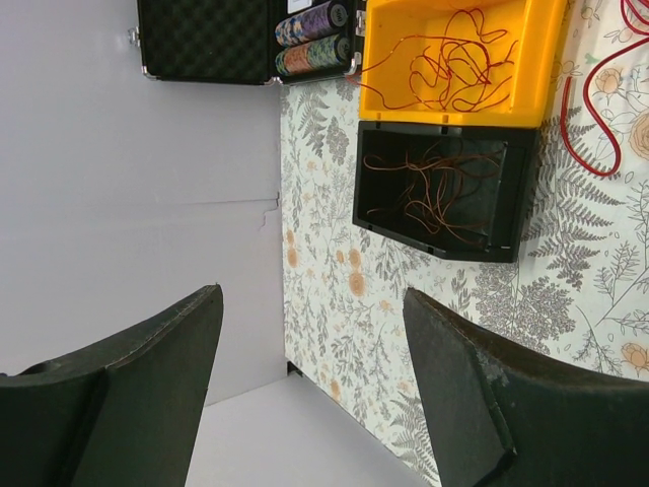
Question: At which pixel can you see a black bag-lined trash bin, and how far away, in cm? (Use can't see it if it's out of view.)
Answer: can't see it

Question: Depth to point (399, 204), please. [cm] Number only.
Answer: 49.0

Question: Point to a black bin, then give the depth in cm. (Use can't see it if it's out of view.)
Answer: (436, 240), 39.4 centimeters

